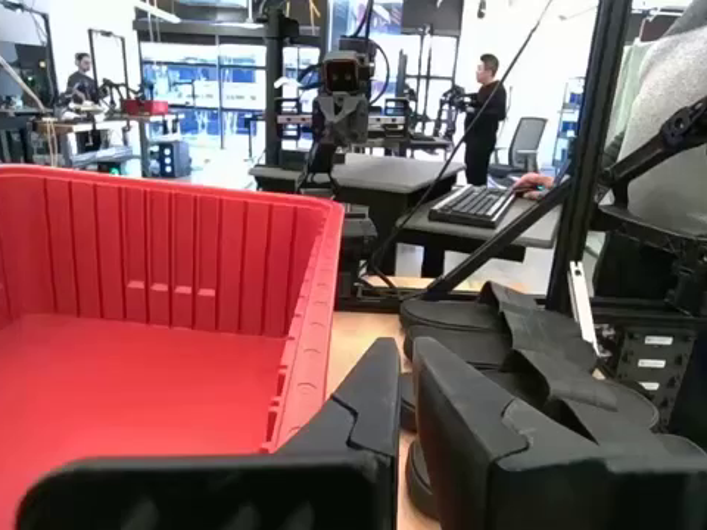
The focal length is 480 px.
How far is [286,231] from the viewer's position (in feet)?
2.03

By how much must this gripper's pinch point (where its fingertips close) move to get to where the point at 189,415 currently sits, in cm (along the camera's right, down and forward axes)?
(-17.3, 12.9, 35.9)

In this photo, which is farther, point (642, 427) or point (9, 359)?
point (9, 359)

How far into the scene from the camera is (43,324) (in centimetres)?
60.4

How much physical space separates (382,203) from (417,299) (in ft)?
1.41

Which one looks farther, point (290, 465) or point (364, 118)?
point (364, 118)

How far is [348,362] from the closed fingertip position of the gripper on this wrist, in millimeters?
529

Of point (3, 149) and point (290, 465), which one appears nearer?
point (290, 465)

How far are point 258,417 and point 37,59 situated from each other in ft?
17.14

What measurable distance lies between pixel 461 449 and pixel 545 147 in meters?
6.09

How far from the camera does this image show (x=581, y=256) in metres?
0.75

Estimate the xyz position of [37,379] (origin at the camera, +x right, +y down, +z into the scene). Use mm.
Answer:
(-329, 119, 496)

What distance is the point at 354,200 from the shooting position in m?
1.16

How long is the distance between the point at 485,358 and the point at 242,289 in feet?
1.09

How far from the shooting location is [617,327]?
78.3cm

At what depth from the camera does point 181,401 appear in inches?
19.24

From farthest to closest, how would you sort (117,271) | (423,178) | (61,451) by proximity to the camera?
(423,178) → (117,271) → (61,451)

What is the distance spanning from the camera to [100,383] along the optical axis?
502mm

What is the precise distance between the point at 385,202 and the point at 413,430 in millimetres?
707

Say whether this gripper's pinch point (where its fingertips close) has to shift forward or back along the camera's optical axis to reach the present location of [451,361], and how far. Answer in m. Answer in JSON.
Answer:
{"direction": "back", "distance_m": 0.020}

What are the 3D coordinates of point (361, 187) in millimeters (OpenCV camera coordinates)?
(20, -183, 1137)

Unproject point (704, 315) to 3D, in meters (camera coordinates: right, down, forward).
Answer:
(0.590, 0.085, 0.783)

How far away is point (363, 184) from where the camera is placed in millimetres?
1142

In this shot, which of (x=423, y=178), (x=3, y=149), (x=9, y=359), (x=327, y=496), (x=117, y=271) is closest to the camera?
(x=327, y=496)

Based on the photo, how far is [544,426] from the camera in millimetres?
64

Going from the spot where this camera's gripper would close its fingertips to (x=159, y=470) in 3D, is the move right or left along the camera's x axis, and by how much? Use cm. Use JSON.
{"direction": "left", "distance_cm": 2.6}

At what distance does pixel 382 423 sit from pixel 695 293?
2.993 ft
